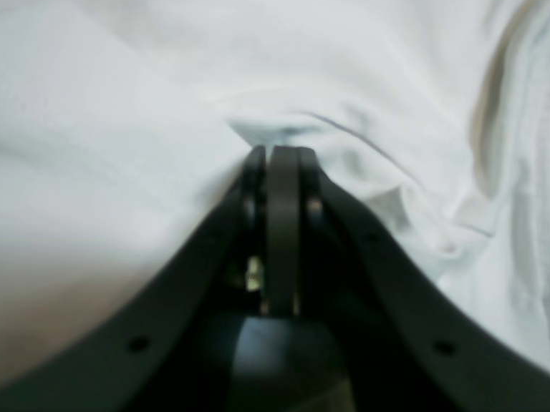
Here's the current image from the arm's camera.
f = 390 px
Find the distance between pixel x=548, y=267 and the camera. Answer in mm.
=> Around 126 millimeters
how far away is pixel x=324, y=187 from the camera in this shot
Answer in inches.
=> Around 4 inches
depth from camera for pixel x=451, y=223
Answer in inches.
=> Around 5 inches
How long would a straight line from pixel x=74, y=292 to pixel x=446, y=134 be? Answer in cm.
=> Around 13 centimeters
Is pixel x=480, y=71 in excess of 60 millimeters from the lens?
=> Yep
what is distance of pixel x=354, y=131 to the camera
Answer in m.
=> Around 0.13 meters
